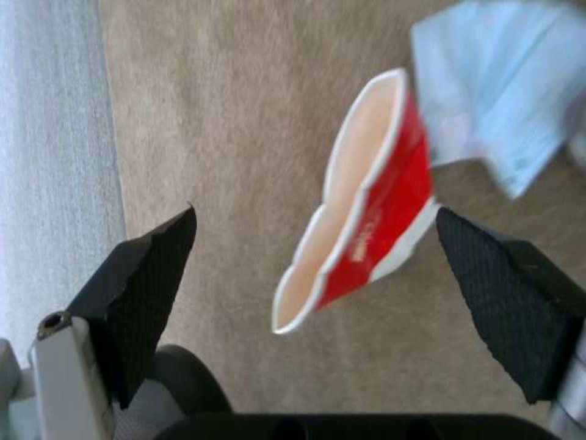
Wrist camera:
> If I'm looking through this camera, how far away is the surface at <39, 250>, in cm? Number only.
93.1
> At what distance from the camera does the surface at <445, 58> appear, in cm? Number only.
18.8
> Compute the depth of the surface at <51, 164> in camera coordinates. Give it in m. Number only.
0.848
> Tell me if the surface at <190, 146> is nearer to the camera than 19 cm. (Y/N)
N
